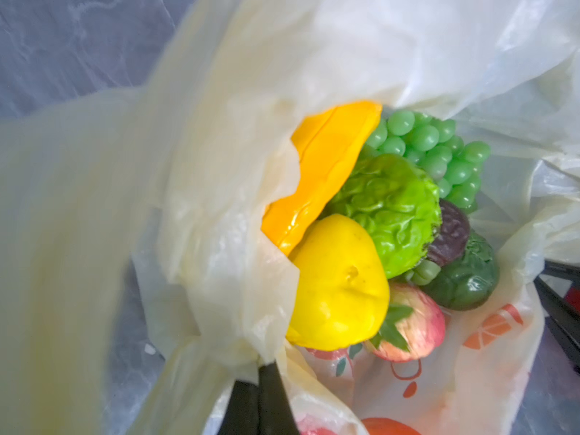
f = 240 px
Q: distance from camera to the red apple at (411, 327)?
A: 16.4 cm
Q: Let me know the depth of the bumpy lime-green ball at (389, 210).
A: 15.0 cm
Q: The lemon at (336, 286) vs the surface at (391, 365): is the first one nearer the camera?
A: yes
Q: Which of these is closer to the viewer: the surface at (30, 112) or the surface at (520, 265)?
A: the surface at (30, 112)
Q: Give me the direct distance from the red apple at (411, 327) to the bumpy lime-green ball at (389, 210).
A: 7.2 cm
Q: Let me know the depth of the surface at (149, 330).
A: 11.3 cm
